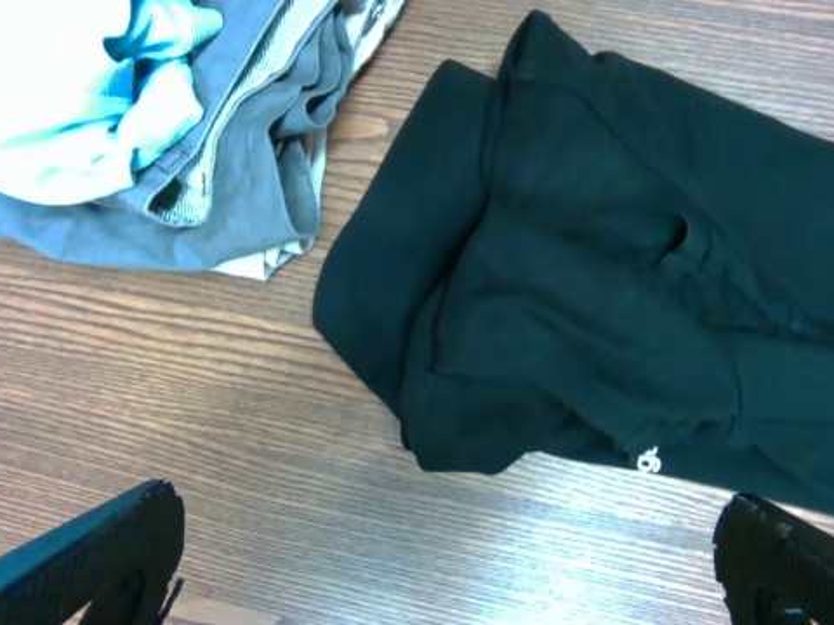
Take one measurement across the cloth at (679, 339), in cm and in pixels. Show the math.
True size ~ 20.1 cm
Endpoints: (654, 471), (726, 101)
Size in the image = sqrt((726 - 654)**2 + (471 - 101)**2) = 377 px
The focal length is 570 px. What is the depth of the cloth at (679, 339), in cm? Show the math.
Depth = focal length * true size / size in the image = 570 * 20.1 / 377 = 30.4 cm
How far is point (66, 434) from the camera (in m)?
0.325
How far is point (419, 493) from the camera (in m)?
0.311
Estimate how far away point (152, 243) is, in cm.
26.9
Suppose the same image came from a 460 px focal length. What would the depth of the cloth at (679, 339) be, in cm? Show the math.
Depth = focal length * true size / size in the image = 460 * 20.1 / 377 = 24.5 cm
